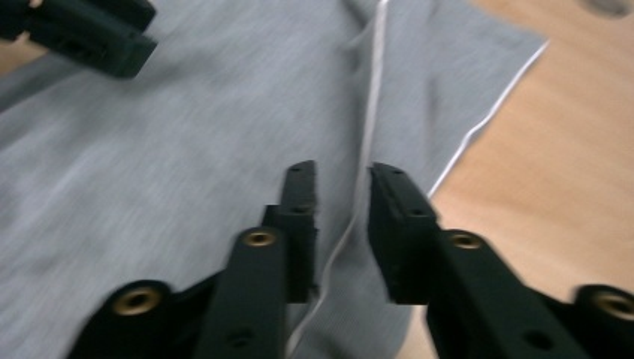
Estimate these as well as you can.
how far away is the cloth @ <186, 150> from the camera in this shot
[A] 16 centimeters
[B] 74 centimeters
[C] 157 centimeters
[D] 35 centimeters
A
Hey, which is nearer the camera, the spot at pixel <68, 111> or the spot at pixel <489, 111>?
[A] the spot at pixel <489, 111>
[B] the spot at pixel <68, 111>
B
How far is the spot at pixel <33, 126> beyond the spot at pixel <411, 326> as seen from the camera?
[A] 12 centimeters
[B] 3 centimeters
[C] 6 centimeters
B
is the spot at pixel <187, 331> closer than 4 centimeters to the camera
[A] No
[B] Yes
A
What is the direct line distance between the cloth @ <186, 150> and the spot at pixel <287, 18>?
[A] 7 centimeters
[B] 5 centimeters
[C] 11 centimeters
C
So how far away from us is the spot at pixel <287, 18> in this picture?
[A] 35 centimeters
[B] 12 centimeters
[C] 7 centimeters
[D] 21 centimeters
D
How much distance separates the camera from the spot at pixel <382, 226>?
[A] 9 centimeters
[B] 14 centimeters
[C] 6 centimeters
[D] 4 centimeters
A
